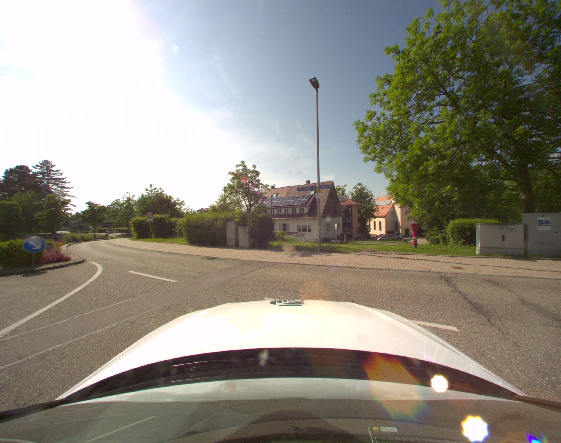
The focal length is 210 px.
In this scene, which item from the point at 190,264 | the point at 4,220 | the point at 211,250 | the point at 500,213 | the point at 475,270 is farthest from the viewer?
the point at 4,220

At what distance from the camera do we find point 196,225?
1445cm

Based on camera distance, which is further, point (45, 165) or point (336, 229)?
point (45, 165)

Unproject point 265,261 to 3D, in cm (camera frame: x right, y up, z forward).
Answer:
(-77, -161, 835)

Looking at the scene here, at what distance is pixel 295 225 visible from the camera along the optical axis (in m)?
36.5

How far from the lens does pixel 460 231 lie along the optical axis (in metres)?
13.9

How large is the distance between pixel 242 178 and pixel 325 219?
25058 millimetres

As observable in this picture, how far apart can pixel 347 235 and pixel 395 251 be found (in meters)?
53.3

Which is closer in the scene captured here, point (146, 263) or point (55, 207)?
point (146, 263)

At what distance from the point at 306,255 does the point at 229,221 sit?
6.02 meters

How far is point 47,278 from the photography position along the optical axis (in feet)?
21.1

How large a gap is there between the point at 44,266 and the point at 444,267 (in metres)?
14.0

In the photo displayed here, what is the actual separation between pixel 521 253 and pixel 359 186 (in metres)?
75.3

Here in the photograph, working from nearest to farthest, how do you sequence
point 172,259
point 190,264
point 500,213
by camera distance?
point 190,264, point 172,259, point 500,213

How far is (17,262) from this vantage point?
27.2ft

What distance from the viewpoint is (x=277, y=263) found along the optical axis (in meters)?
7.77

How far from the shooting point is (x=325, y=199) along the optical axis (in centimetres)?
3532

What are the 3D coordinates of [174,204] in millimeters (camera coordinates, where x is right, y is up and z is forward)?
(-19011, 2590, 36148)

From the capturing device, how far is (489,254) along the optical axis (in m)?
7.32

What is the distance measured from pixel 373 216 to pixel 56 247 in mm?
78823

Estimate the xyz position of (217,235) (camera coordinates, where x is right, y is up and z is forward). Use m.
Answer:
(-4.37, -0.98, 13.70)

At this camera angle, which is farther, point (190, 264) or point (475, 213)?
point (475, 213)

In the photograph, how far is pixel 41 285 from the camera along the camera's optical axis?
5705 mm
